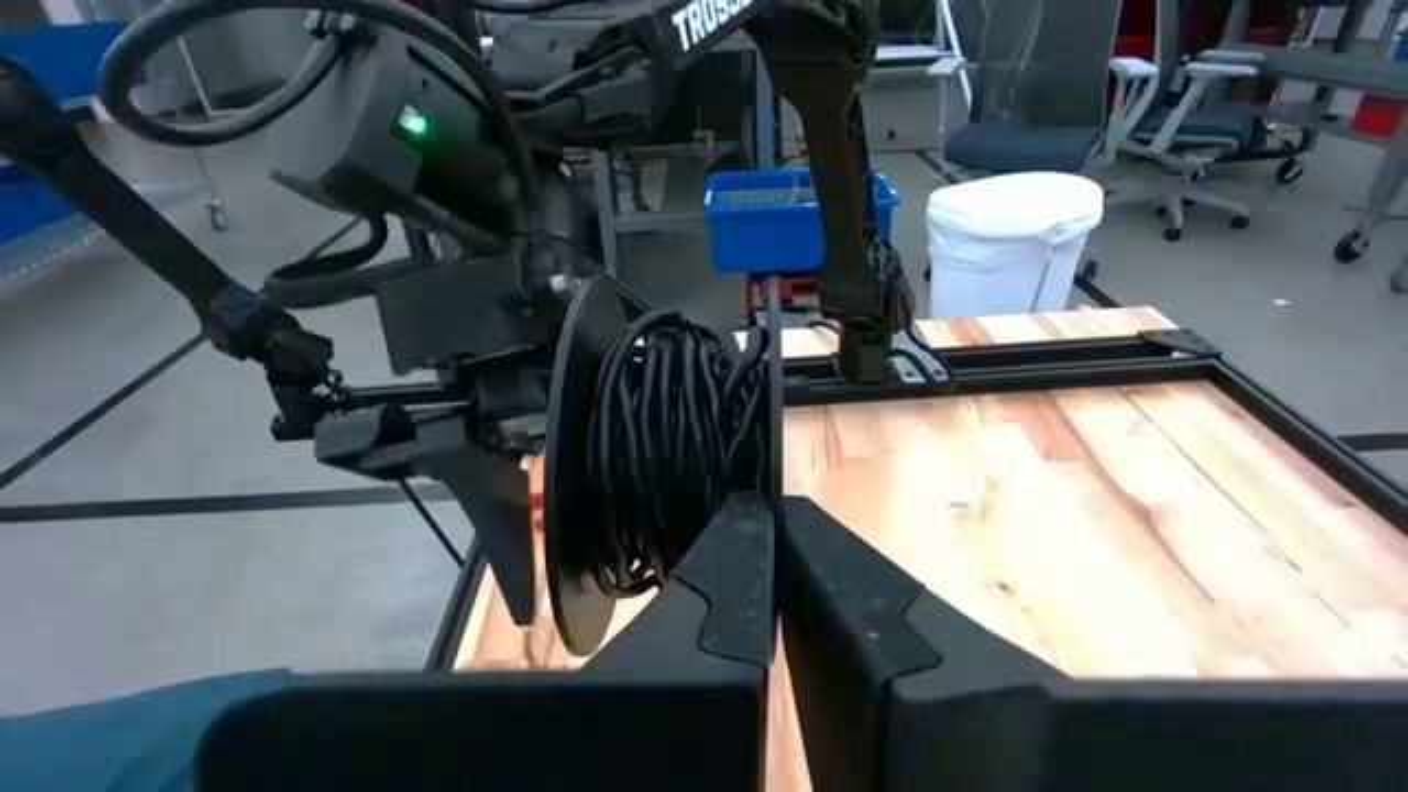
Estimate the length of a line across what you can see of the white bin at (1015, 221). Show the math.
Physical size: about 38.2 cm
Edges: (930, 248), (1086, 239)
Size in the image = sqrt((1086 - 930)^2 + (248 - 239)^2) = 156 px
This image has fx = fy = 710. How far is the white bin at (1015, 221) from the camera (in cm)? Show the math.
Depth = focal length * physical size / size in the image = 710 * 38.2 / 156 = 173.9 cm
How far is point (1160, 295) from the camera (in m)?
2.71
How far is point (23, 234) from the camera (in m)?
3.43
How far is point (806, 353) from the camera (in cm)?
83.4
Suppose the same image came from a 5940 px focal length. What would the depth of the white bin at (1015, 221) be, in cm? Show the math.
Depth = focal length * physical size / size in the image = 5940 * 38.2 / 156 = 1454.5 cm
